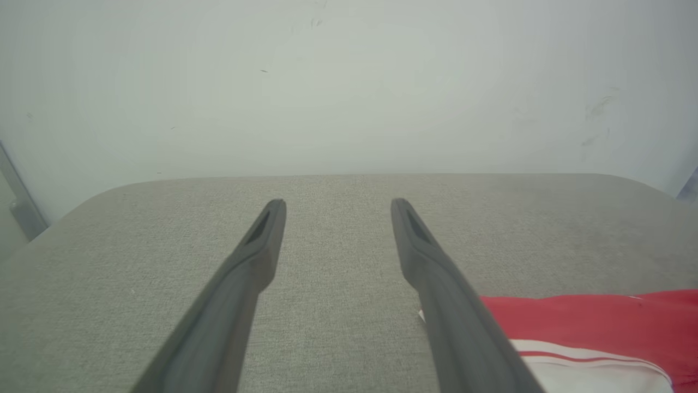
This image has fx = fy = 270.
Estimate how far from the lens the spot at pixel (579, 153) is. About 73.6 cm from the camera.
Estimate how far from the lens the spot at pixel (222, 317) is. About 6.0 cm from the camera.
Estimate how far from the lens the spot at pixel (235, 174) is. About 66.4 cm from the camera.
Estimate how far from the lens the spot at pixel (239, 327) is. About 6.3 cm from the camera.
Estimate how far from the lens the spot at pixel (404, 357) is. About 21.0 cm from the camera.
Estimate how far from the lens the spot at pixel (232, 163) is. About 65.1 cm from the camera.
